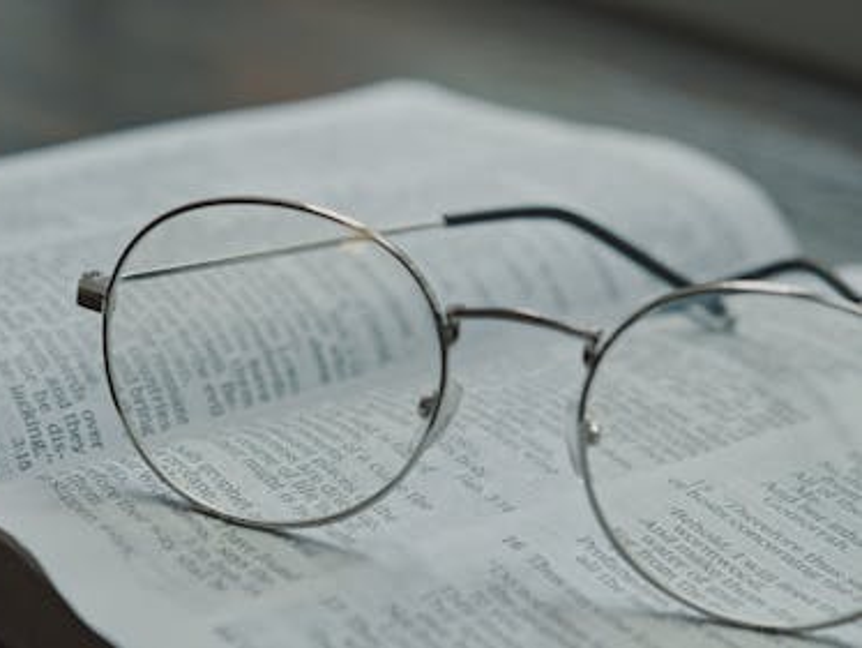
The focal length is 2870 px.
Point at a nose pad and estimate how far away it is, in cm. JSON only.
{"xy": [443, 409], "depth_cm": 42.9}
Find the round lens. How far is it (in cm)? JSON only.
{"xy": [273, 360], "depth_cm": 45.6}
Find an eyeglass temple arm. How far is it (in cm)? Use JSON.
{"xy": [581, 227], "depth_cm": 51.1}
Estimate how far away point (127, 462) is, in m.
0.423
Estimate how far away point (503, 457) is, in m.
0.425
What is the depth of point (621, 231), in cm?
52.0
